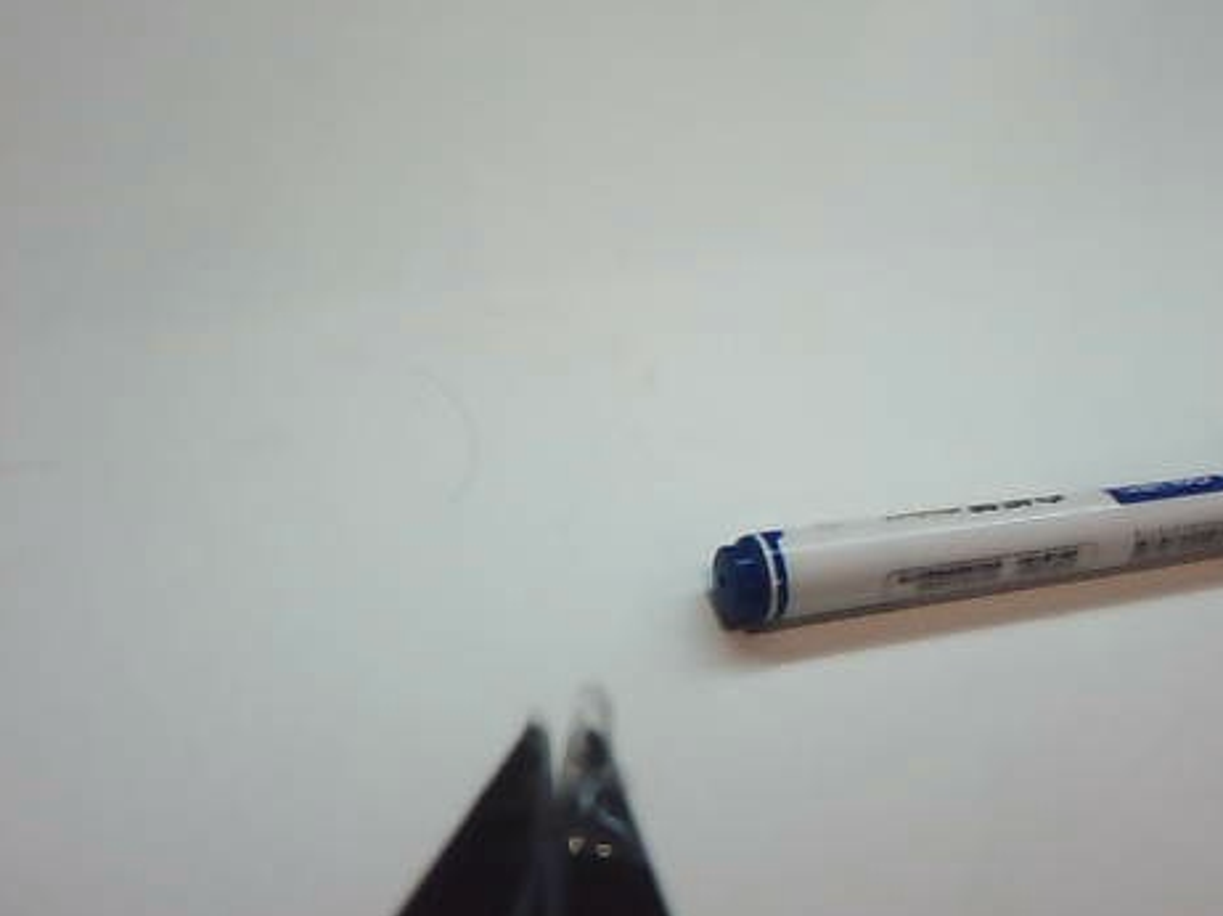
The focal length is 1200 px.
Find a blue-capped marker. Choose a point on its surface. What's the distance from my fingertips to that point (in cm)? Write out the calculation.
Where the fingertips would meet: at (559, 776), depth: about 9.5 cm
Blue-capped marker: at (851, 567), depth: about 20.9 cm
Ahead = object depth - fingertip depth = 20.9 - 9.5 = 11.4 cm
Right of the fingertips: about 4.0 cm
Down from the fingertips: about 1.0 cm
Distance = sqrt(ahead^2 + right^2 + down^2) = sqrt(11.4^2 + 4.0^2 + 1.0^2) = 12.1 cm
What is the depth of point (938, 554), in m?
0.214
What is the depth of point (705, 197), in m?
0.294
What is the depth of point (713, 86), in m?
0.328
